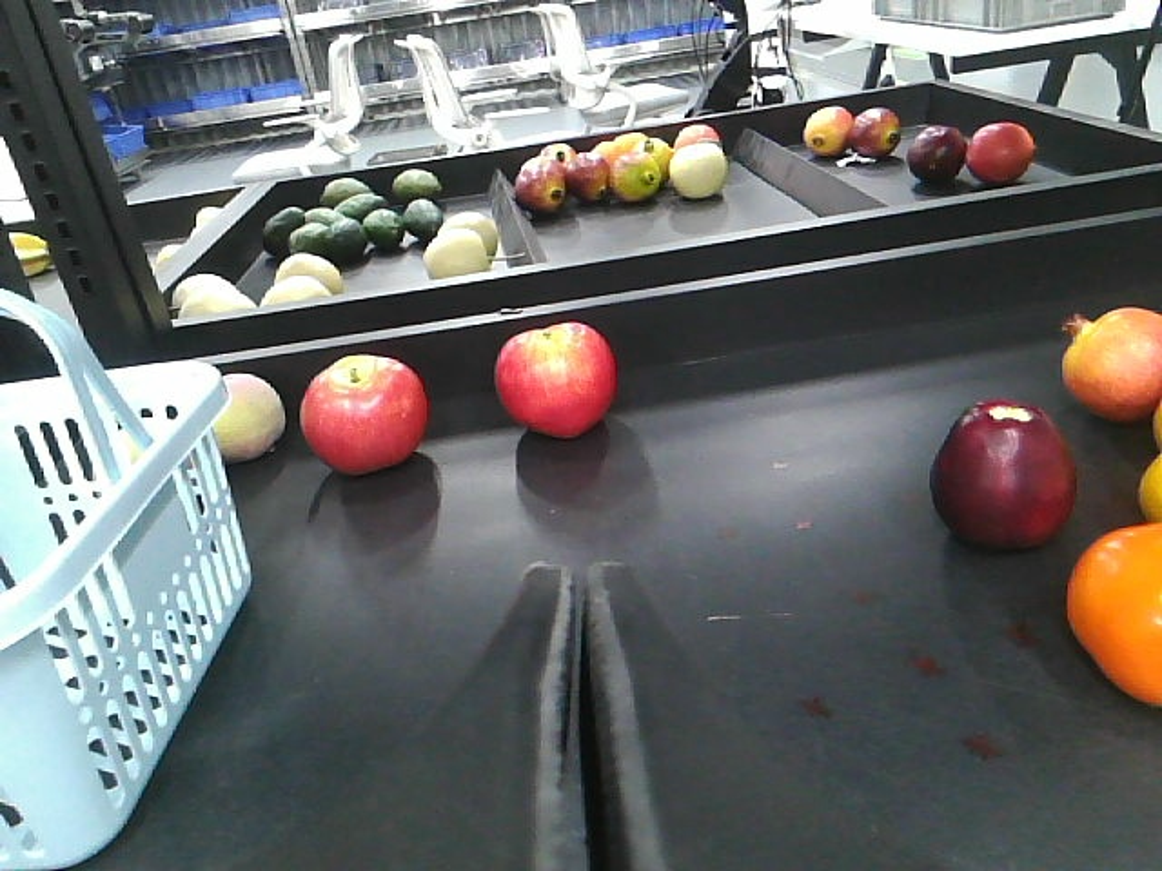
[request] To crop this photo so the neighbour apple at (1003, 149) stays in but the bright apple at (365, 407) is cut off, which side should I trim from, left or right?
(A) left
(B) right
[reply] A
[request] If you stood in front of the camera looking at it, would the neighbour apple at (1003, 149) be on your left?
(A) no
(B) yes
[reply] B
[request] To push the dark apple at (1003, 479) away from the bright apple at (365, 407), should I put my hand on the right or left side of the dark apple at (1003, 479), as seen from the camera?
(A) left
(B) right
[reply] A
